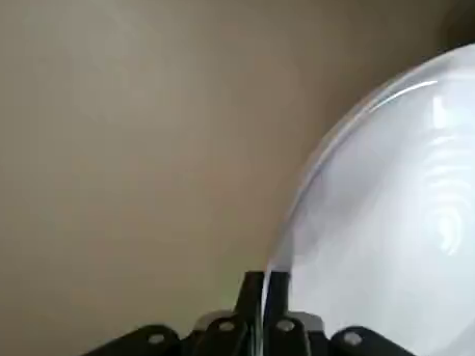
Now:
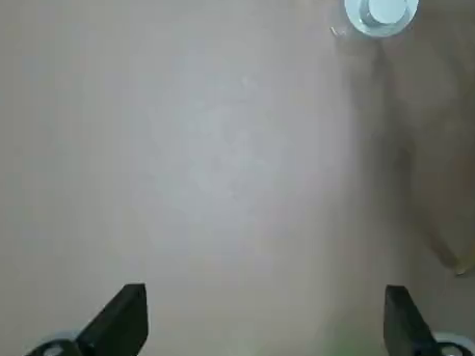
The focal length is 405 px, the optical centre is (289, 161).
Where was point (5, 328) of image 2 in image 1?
out of view
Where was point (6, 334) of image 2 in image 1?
out of view
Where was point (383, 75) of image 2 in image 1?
out of view
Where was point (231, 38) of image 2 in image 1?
out of view
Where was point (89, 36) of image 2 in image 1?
out of view
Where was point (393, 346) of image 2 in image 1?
on the gripper
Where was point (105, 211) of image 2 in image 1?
[11, 139]
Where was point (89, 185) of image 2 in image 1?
out of view
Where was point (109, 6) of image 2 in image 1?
out of view
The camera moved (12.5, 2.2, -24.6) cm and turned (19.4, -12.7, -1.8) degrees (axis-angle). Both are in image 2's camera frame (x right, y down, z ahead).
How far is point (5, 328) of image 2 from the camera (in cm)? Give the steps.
Same point in image 1: out of view, so can't triangulate
Depth by eye: about 68.1 cm
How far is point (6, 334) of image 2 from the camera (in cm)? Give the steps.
Same point in image 1: out of view, so can't triangulate
Depth by eye: about 68.4 cm
